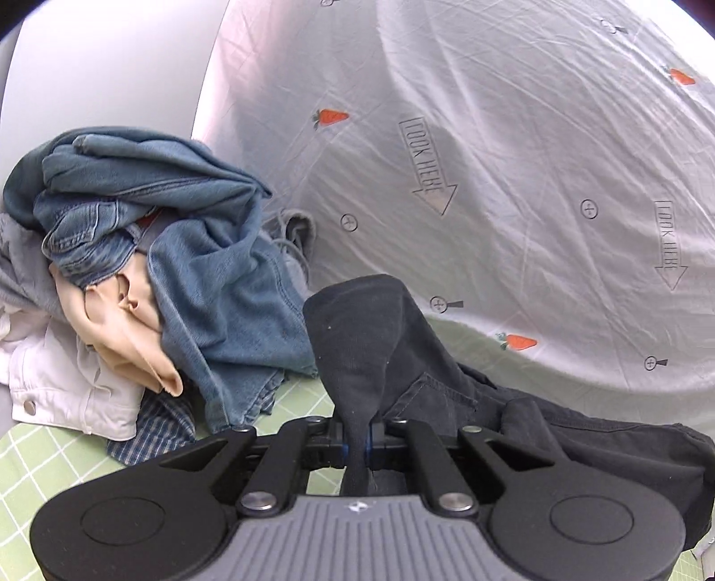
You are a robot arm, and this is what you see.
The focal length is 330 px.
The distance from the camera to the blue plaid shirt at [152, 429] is 27.8 cm.
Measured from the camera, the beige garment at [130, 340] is 22.1 cm away.
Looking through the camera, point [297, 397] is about 40.6 cm away.
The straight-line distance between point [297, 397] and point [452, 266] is 28.8 cm.
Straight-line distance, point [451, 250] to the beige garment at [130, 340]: 41.9 cm.
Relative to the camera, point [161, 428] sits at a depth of 28.3 cm.
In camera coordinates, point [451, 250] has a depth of 46.7 cm.
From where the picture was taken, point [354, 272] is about 54.5 cm away.
